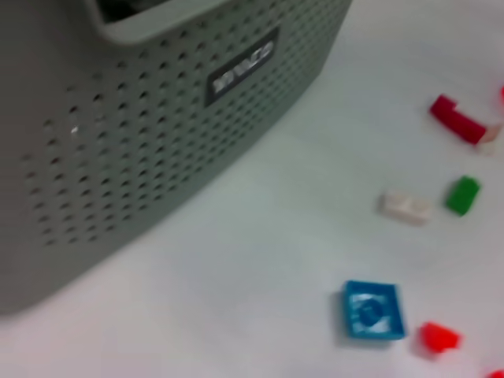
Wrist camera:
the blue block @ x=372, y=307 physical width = 0.034m
